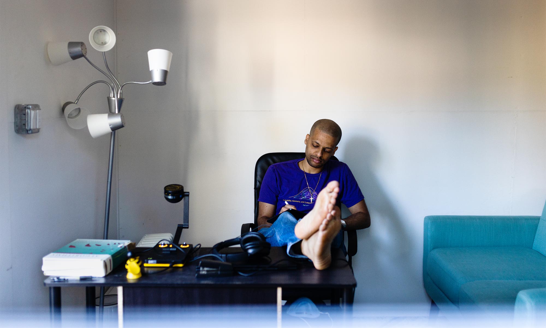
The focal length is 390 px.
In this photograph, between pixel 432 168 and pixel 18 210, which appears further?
pixel 432 168

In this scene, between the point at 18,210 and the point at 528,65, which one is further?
the point at 528,65

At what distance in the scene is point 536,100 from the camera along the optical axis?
8.66 ft

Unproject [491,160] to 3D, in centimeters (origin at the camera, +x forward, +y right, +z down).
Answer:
(267, 149, -3)

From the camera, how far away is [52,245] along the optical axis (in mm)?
1816

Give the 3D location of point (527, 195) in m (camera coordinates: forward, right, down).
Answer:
(2.70, 1.75, 0.21)

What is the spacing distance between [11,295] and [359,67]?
2234 millimetres

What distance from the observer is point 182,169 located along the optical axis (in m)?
2.64

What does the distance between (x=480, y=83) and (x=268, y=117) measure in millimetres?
1432

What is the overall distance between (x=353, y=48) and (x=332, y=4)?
0.32m

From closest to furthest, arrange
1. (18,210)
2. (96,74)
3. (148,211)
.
(18,210) → (96,74) → (148,211)

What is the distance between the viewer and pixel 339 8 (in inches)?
101

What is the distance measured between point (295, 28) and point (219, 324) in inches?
74.6

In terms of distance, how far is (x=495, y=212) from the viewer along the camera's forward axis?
271 centimetres

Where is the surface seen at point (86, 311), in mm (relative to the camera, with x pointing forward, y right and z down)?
(1765, -836, 661)

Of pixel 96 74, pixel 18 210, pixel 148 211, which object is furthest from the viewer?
pixel 148 211

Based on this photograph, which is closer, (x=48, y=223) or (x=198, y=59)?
(x=48, y=223)

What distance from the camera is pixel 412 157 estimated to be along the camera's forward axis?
2.65 meters

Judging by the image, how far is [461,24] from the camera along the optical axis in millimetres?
2586

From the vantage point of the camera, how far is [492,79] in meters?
2.62

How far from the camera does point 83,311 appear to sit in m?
2.07

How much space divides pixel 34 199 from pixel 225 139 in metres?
1.22

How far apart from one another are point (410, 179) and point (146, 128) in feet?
5.93
